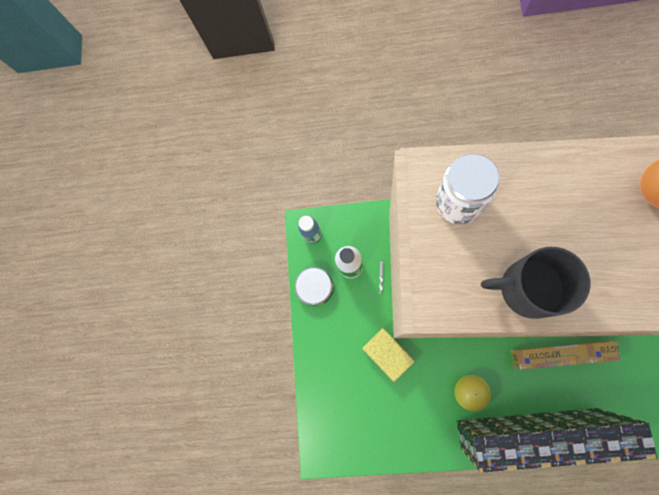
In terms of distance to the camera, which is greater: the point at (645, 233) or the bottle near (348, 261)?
bottle near (348, 261)
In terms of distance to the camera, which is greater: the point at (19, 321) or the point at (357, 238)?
point at (19, 321)
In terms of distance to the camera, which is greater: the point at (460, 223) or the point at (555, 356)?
point at (555, 356)
